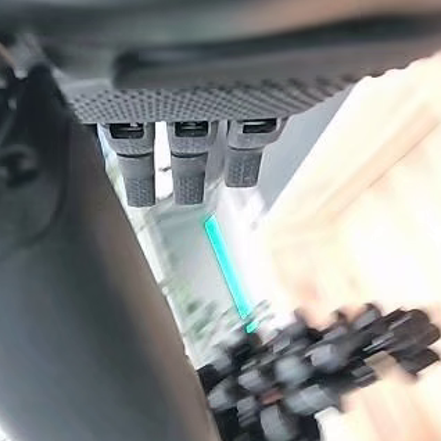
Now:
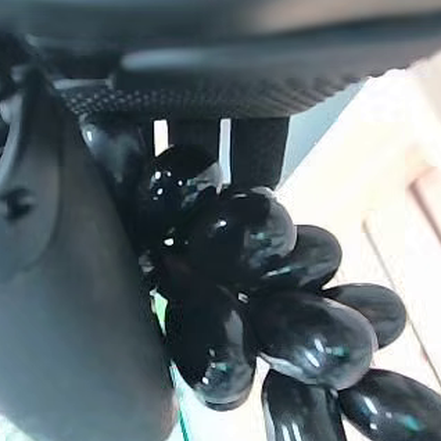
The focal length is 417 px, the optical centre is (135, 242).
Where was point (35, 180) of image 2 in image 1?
moved
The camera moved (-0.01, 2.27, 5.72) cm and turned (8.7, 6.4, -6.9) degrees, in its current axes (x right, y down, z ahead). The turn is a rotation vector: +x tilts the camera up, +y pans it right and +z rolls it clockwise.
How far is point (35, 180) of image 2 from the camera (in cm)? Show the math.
In image 1: it moved, so can't triangulate
Depth by eye ~ 6.0 cm
